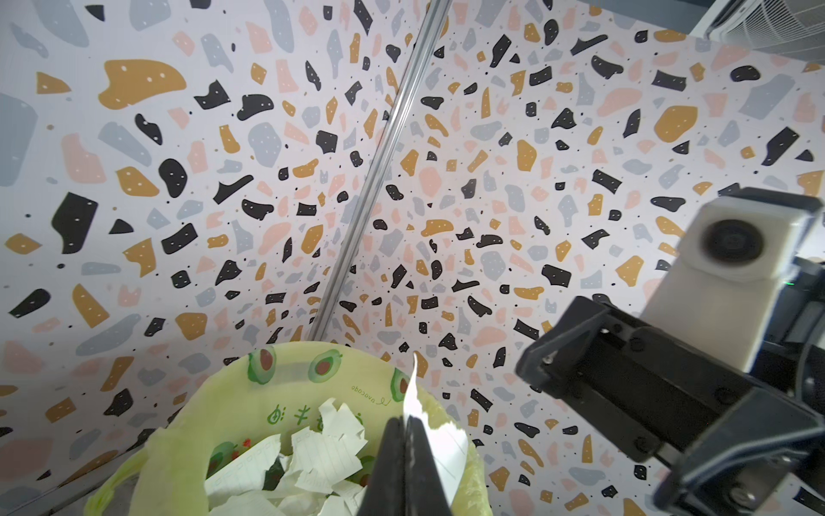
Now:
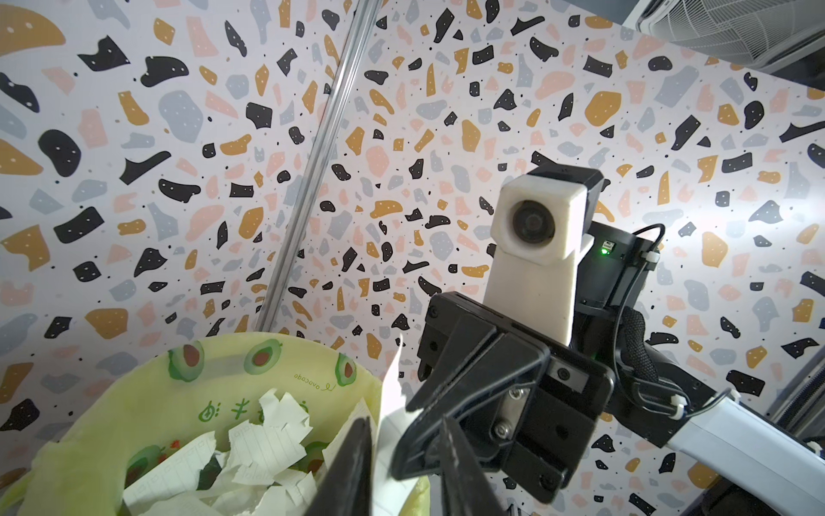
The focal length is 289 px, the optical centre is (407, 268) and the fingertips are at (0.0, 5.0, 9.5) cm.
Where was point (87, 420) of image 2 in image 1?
[187, 411]
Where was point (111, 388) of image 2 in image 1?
[206, 384]
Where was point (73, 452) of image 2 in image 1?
[177, 439]
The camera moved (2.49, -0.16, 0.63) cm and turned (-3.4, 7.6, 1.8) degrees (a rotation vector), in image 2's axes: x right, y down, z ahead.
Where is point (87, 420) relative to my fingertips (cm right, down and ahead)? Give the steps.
In image 1: (187, 411)
Lens distortion: small
With the camera's turn undone = (187, 411) rotated by (3.4, -7.6, -1.8) degrees = (132, 414)
Parallax in x = 132 − 87 = 45 px
Pixels from centre = 132 − 407 = -275 px
Depth = (focal length × move right − pixels from centre × move ahead) / parallax = (289 × 2.49 − (-275) × 0.63) / 45 = (719.61 − (-173.25)) / 45 = 892.86 / 45 = 19.8 cm
Right of the camera ≈ -22.1 cm
Down from the camera ≈ 9.8 cm
From the fingertips = (right, down, depth) − fingertips = (-22.1, 9.8, 19.8) − (0.0, 5.0, 9.5) = (-22.1, 4.8, 10.3) cm
If I closed now, would that point be between the fingertips? no
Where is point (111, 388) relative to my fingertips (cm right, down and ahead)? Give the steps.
In image 1: (206, 384)
Lens distortion: small
With the camera's turn undone = (206, 384) rotated by (3.4, -7.6, -1.8) degrees = (153, 383)
Parallax in x = 153 − 111 = 42 px
Pixels from centre = 153 − 407 = -254 px
Depth = (focal length × move right − pixels from centre × move ahead) / parallax = (289 × 2.49 − (-254) × 0.63) / 42 = (719.61 − (-160.02)) / 42 = 879.63 / 42 = 20.9 cm
Right of the camera ≈ -21.5 cm
Down from the camera ≈ 8.2 cm
From the fingertips = (right, down, depth) − fingertips = (-21.5, 8.2, 20.9) − (0.0, 5.0, 9.5) = (-21.5, 3.2, 11.4) cm
If I closed now, would that point be between the fingertips? no
